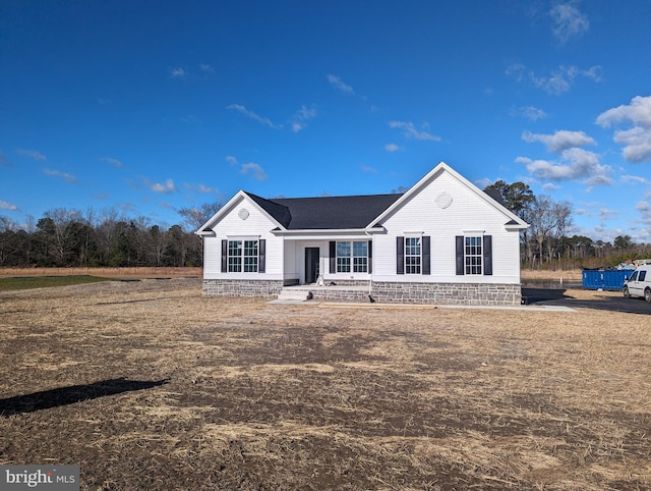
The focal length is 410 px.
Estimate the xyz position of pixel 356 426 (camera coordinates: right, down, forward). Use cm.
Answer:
(33, 195, 445)

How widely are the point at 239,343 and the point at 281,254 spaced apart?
1152 centimetres

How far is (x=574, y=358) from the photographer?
7816 mm

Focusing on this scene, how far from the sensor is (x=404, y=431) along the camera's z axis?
4.32 m

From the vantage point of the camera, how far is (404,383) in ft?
19.9

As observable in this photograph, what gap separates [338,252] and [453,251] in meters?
6.04

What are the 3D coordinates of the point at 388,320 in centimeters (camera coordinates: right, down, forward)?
(197, 235, 1296)

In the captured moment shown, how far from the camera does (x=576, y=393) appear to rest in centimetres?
563

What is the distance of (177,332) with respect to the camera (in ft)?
34.1

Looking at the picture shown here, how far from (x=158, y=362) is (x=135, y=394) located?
188 centimetres

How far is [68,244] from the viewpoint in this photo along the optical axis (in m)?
57.6

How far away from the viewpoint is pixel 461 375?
6516 millimetres

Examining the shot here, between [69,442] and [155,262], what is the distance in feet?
198

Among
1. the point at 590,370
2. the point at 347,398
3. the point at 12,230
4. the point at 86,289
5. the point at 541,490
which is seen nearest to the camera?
the point at 541,490

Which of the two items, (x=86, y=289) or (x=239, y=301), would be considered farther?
(x=86, y=289)

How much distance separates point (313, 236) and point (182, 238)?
45.9m

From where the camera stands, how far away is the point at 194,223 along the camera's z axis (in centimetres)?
6216

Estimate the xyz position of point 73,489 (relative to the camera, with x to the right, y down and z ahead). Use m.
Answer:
(-1.89, 1.83, 3.10)

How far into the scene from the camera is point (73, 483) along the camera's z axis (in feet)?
10.4

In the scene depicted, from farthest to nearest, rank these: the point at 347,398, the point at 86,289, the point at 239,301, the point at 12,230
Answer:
the point at 12,230, the point at 86,289, the point at 239,301, the point at 347,398

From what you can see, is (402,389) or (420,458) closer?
(420,458)

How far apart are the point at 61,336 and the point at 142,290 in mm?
15709

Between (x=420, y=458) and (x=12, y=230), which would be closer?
(x=420, y=458)
